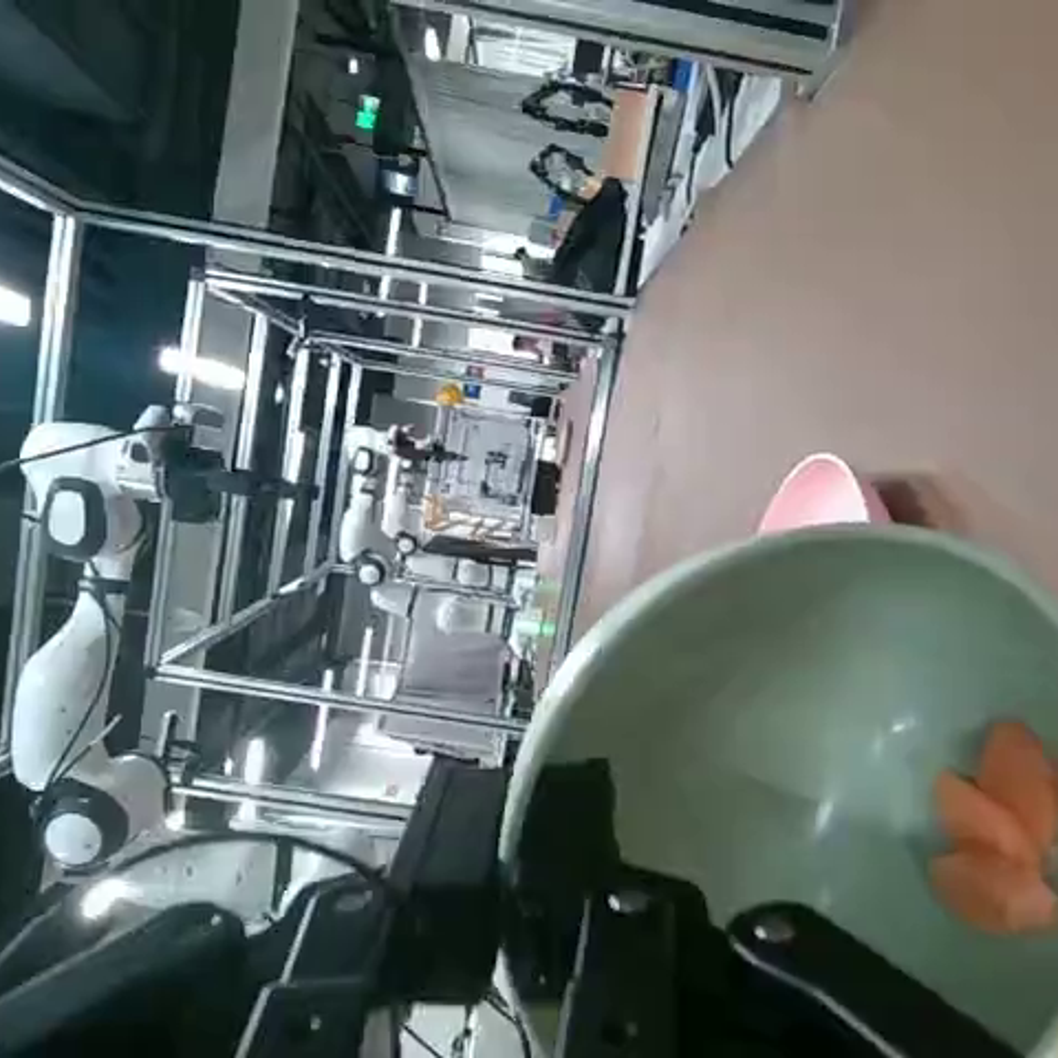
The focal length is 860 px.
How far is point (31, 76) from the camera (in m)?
3.381
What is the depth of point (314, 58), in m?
5.072
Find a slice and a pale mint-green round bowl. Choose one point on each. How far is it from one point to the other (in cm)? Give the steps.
Slice: at (1019, 781), depth ≈ 16.2 cm
Pale mint-green round bowl: at (779, 695), depth ≈ 17.6 cm
Difference in the image plane ≈ 4.5 cm
Depth difference = 17.6 - 16.2 = 1.4 cm
Distance = sqrt(difference in the image plane^2 + depth difference^2) = sqrt(4.5^2 + 1.4^2) = 4.7 cm
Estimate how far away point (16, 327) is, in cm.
343.1
